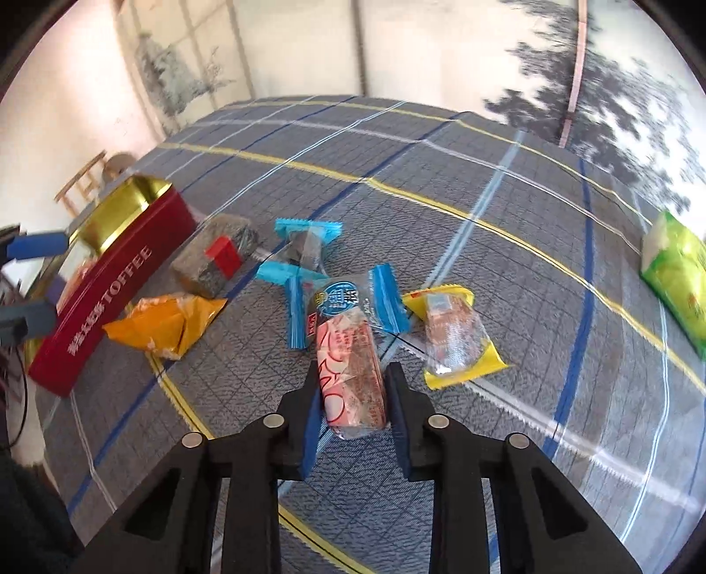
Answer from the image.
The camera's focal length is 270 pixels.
- Check which of the spot at x=220, y=96 and the spot at x=435, y=239 is farther from the camera.
- the spot at x=220, y=96
- How far is the spot at x=436, y=265 from the spot at x=274, y=424?
- around 13.3 cm
- Can you estimate how far the spot at x=444, y=397 is from the spot at x=261, y=425?
- around 8.6 cm
- Which of the spot at x=261, y=425 or the spot at x=444, y=397 is the shorter distance from the camera?
- the spot at x=261, y=425
